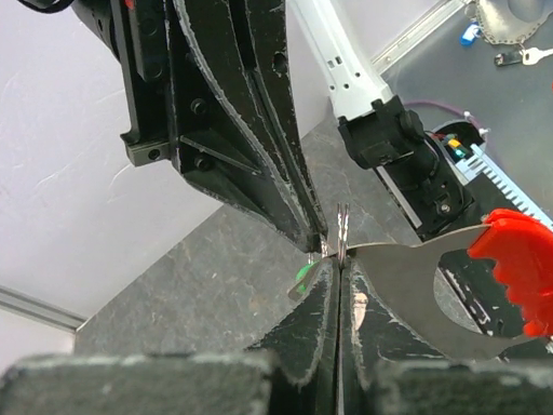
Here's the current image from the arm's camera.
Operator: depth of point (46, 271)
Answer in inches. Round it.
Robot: 39 in
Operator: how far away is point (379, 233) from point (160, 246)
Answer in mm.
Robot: 534 mm
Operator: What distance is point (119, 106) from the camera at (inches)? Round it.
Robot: 32 in
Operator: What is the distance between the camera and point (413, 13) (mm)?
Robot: 803 mm
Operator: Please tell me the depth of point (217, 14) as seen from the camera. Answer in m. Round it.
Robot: 0.19 m
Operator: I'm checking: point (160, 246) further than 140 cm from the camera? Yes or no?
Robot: no
